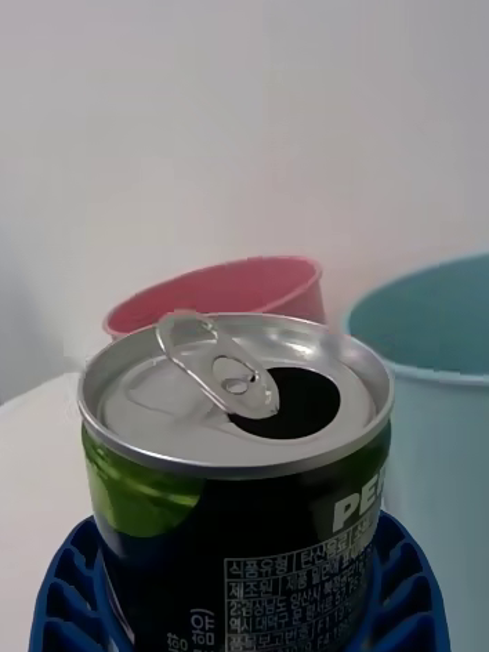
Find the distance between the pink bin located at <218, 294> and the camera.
484 mm

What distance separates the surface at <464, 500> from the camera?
229 mm

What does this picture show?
An opened drink can with Korean text on its label is in front of the camera near a blue gripper, with a pink container and a light blue container behind it against a pale background.

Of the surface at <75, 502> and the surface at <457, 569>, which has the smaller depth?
the surface at <457, 569>

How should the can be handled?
Keep it upright and grip it gently by its sides, since it is open and may still have liquid inside.

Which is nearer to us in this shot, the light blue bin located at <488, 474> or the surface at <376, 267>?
the light blue bin located at <488, 474>

